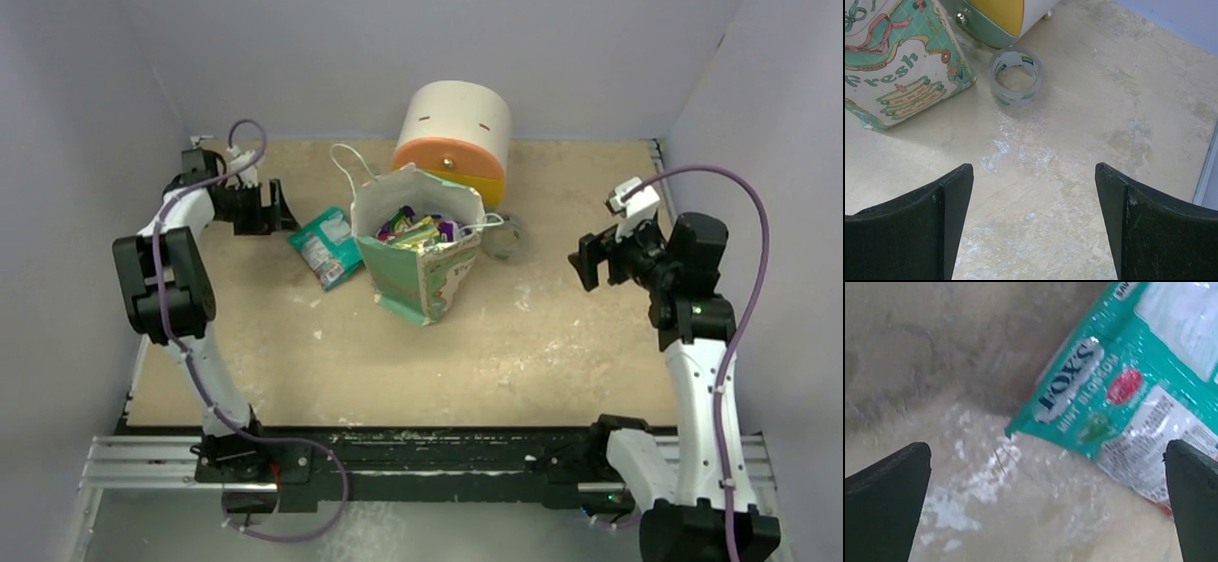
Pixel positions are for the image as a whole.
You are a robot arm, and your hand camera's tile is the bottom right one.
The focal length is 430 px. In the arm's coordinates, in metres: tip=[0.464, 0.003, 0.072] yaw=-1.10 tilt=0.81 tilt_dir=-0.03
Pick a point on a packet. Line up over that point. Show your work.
Packet: at (1174, 365)
Going straight down, the gripper lands at: (1011, 427)
Offset right in the picture ~ 0.075 m
Offset up in the picture ~ 0.025 m
Picture right, in the arm's axes = (cos(yaw), sin(yaw)) = (cos(-1.10), sin(-1.10)) = (0.454, -0.891)
Picture up, in the arm's axes = (-sin(yaw), cos(yaw)) = (0.891, 0.454)
Move = offset right * picture right + offset up * picture up = 0.075 * (0.454, -0.891) + 0.025 * (0.891, 0.454) = (0.056, -0.055) m
Goal = tip + move = (0.464, 0.003) + (0.056, -0.055) = (0.520, -0.052) m
Length of the move = sqrt(0.056**2 + (-0.055)**2) = 0.078 m
Lined up to begin with (within 0.02 m)? 0.078 >= 0.02, so no
